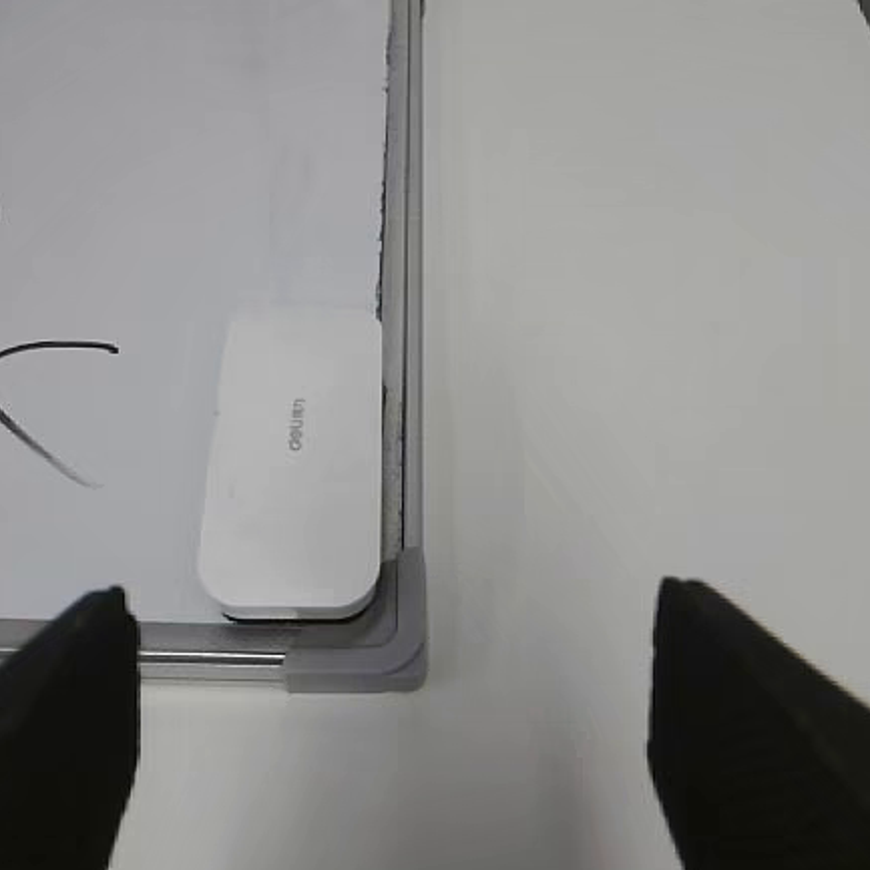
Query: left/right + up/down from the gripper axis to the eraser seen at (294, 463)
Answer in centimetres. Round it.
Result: left by 3 cm / down by 8 cm
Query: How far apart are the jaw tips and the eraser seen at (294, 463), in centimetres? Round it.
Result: 23 cm
